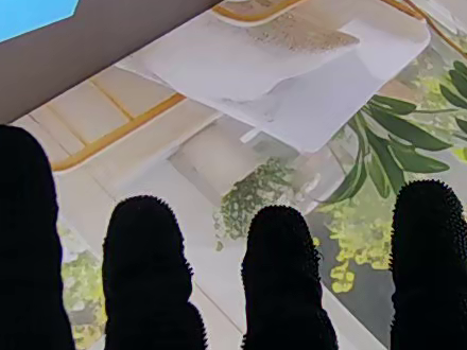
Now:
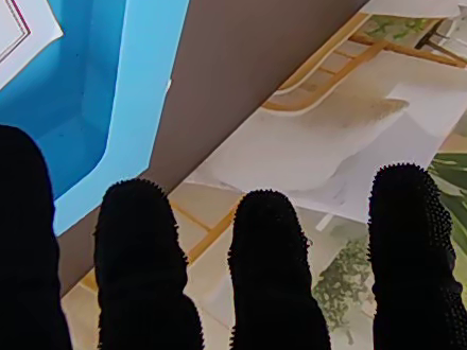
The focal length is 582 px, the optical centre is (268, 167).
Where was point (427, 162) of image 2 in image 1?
[363, 102]
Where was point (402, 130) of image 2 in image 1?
[347, 66]
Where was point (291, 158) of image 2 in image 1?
[231, 68]
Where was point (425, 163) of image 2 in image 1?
[361, 103]
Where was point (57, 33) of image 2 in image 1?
out of view
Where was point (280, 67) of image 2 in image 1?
out of view
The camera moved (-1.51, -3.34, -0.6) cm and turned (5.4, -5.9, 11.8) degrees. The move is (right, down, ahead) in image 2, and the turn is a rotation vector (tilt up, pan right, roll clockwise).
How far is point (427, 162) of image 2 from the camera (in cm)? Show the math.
Match in image 1: (363, 102)
Lens distortion: small
With the camera's turn undone = (363, 102) rotated by (-5.4, 5.9, -11.8) degrees = (414, 132)
Disparity in y = 132 - 162 = -30 px
Pixels from centre = 132 - 167 = -35 px
Depth = (focal length · move down - pixels from centre · move ahead) / disparity = (582 · (-3.34) - (-35) · (-0.6)) / (-30) = (-1943.88 - 21) / (-30) = -1964.88 / (-30) = 65.5 cm
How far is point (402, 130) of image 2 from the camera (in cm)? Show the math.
Match in image 1: (347, 66)
Lens distortion: small
With the camera's turn undone = (347, 66) rotated by (-5.4, 5.9, -11.8) degrees = (390, 100)
Disparity in y = 100 - 130 = -30 px
Pixels from centre = 100 - 167 = -67 px
Depth = (focal length · move down - pixels from centre · move ahead) / disparity = (582 · (-3.34) - (-67) · (-0.6)) / (-30) = (-1943.88 - 40.2) / (-30) = -1984.08 / (-30) = 66.1 cm
